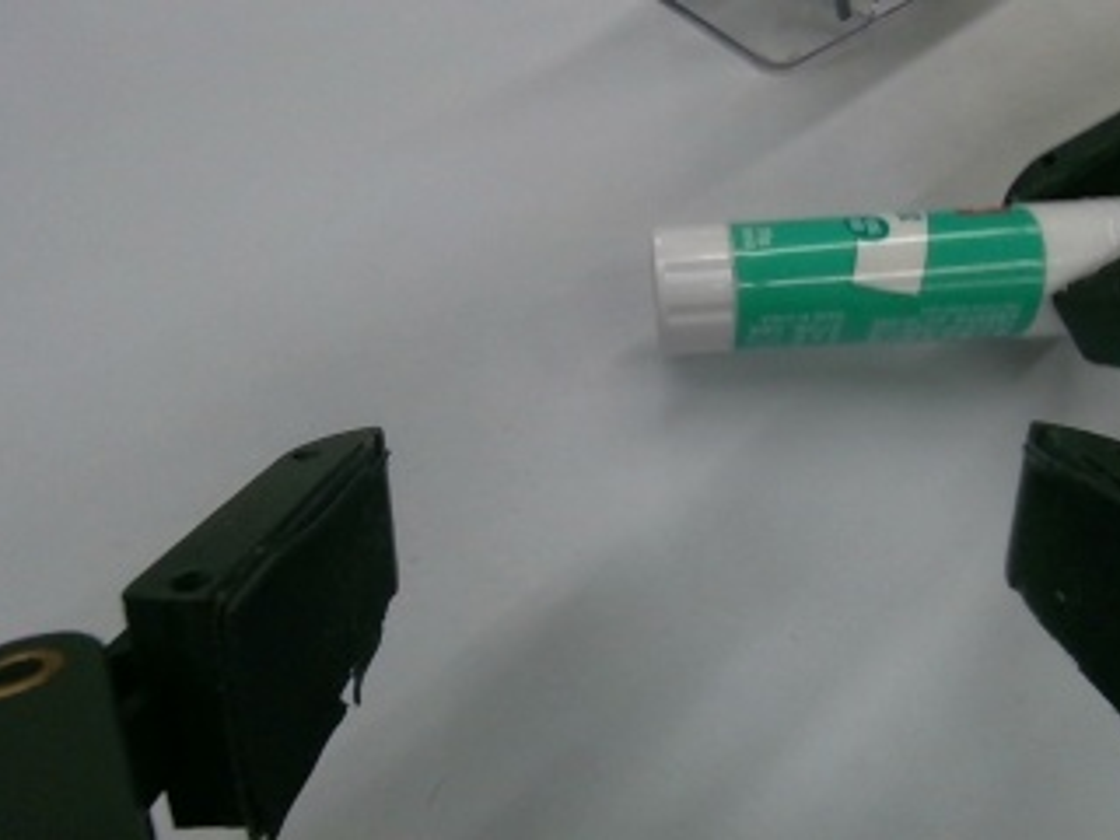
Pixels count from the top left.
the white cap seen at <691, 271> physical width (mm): 15
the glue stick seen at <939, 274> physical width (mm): 23
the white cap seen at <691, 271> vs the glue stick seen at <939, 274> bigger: glue stick
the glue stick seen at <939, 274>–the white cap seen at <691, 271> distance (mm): 46
